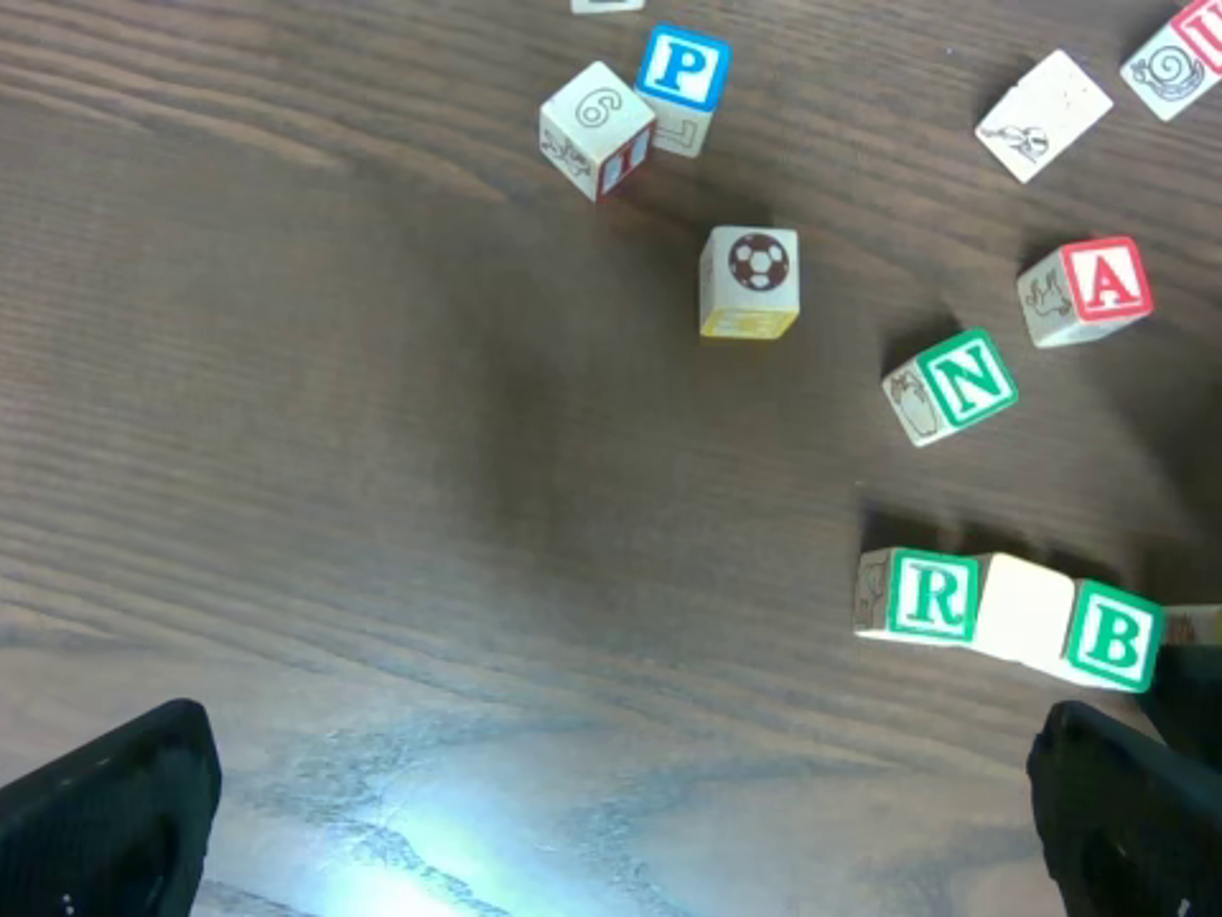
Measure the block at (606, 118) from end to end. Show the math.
True size ~ 3.7 cm
Opposite edges: (559, 166), (633, 93)
Size in the image = sqrt((633 - 559)**2 + (166 - 93)**2) = 104 px
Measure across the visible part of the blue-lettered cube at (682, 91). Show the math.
True size ~ 2.8 cm
Opposite edges: (640, 79), (715, 102)
Size in the image = sqrt((715 - 640)**2 + (102 - 79)**2) = 78 px
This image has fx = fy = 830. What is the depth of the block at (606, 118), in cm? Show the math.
Depth = focal length * true size / size in the image = 830 * 3.7 / 104 = 29.5 cm
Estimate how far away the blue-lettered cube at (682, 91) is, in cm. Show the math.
Depth = focal length * true size / size in the image = 830 * 2.8 / 78 = 29.8 cm
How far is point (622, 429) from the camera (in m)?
0.30
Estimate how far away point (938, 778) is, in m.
0.29
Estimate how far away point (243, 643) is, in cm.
27.6
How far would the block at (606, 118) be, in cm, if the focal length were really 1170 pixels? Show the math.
Depth = focal length * true size / size in the image = 1170 * 3.7 / 104 = 41.6 cm
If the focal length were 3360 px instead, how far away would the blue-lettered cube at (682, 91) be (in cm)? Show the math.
Depth = focal length * true size / size in the image = 3360 * 2.8 / 78 = 120.6 cm
